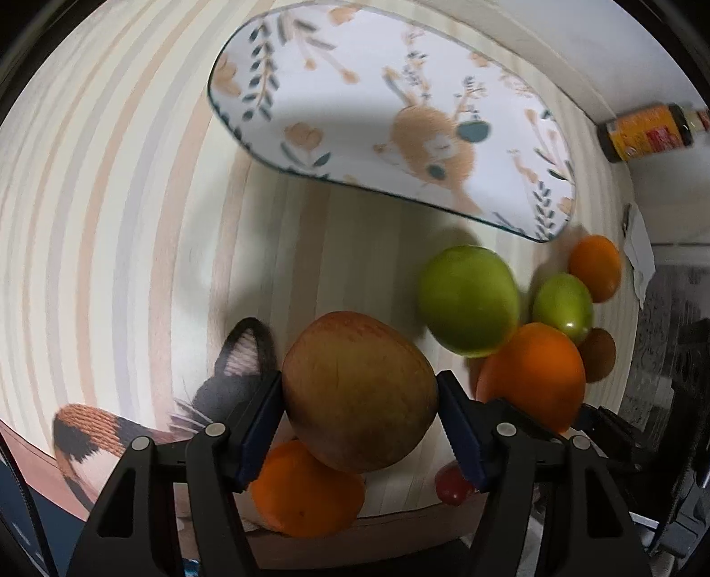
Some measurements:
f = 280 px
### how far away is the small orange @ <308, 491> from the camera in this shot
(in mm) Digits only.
104

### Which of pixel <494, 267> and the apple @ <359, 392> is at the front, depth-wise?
apple @ <359, 392>

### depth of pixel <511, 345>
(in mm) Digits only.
136

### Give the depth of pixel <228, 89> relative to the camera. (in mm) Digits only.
107

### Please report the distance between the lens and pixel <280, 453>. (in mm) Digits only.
117

